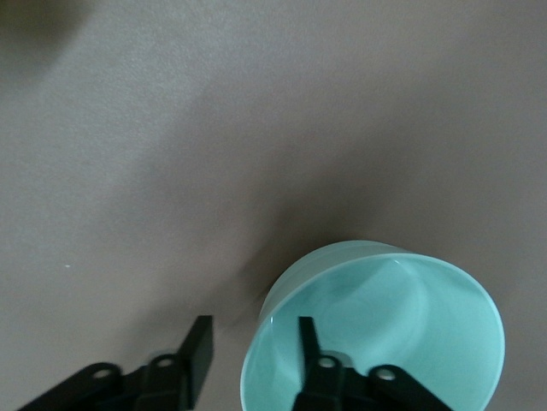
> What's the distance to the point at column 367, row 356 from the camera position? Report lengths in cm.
The camera sees the point at column 367, row 356 at a depth of 19.2 centimeters.
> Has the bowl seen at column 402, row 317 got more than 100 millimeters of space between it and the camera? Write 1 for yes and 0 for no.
1
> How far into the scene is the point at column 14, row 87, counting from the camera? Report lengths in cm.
The estimated depth of the point at column 14, row 87 from the camera is 13.3 centimeters.
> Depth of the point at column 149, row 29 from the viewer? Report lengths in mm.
The camera is separated from the point at column 149, row 29 by 131 millimeters.
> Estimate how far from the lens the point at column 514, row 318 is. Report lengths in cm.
Looking through the camera, the point at column 514, row 318 is about 19.6 centimeters away.
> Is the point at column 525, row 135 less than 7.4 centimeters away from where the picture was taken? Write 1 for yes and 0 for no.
0
